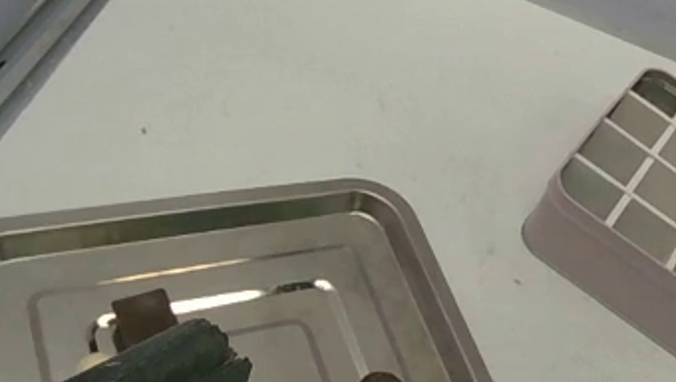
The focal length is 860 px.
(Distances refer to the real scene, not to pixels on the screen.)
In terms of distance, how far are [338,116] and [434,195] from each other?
3.39 inches

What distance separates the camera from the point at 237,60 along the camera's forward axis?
0.609 meters

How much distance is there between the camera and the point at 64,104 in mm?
554

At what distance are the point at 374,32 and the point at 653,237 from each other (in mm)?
265

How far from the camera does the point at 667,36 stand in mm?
742

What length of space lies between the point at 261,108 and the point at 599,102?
27.0cm

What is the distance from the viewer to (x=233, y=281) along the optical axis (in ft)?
1.622

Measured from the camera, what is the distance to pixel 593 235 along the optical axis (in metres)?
0.513

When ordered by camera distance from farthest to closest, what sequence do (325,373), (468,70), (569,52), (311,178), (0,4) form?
(569,52) > (468,70) > (0,4) > (311,178) > (325,373)

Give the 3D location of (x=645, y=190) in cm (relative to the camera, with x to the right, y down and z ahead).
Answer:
(20.1, -0.1, 54.0)

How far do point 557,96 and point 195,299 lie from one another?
0.332 metres

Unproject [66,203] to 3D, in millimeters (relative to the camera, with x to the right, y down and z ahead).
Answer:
(-145, 8, 509)

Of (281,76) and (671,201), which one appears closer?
(671,201)

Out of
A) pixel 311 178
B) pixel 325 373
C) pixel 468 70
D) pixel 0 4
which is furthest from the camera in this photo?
pixel 468 70

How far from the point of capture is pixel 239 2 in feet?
2.124

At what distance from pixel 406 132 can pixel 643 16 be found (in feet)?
0.953

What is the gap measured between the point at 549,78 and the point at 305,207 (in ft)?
0.836

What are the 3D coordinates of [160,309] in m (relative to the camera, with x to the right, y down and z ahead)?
(-0.087, 0.060, 0.456)

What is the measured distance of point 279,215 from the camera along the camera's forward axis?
52.6cm

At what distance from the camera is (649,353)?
0.518m

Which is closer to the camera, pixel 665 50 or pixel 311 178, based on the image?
pixel 311 178

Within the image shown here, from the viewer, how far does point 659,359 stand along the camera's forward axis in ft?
1.693

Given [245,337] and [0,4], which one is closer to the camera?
[245,337]
